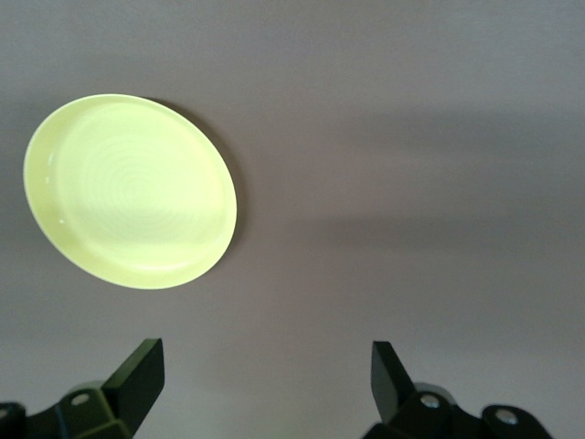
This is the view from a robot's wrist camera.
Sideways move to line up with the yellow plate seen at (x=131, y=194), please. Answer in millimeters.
140 left
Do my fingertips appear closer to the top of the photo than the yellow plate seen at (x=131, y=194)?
no
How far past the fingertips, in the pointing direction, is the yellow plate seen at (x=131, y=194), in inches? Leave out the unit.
6.9
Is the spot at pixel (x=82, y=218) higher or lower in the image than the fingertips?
higher
